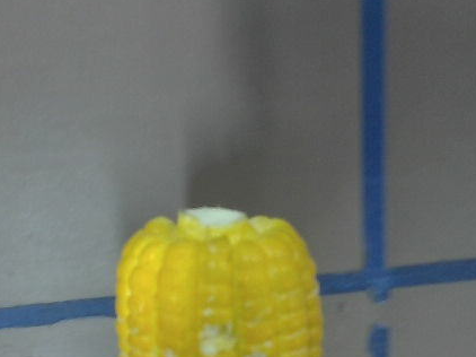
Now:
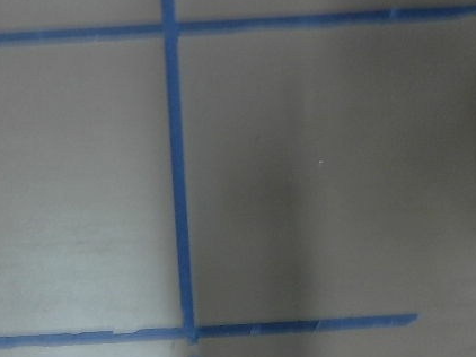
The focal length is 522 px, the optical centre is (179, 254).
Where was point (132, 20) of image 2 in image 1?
out of view
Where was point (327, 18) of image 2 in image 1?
out of view
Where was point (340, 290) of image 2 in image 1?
out of view
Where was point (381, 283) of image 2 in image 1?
out of view
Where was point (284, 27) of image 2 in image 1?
out of view
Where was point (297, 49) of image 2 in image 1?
out of view
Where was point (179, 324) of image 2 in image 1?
out of view
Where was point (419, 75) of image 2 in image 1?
out of view
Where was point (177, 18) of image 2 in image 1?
out of view
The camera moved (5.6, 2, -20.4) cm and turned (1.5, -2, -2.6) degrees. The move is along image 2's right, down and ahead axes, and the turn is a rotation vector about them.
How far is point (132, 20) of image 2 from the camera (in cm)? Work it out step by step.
In image 1: out of view, so can't triangulate
Depth by eye ~ 41.9 cm
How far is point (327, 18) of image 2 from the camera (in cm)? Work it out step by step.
In image 1: out of view, so can't triangulate
Depth by eye ~ 41.8 cm
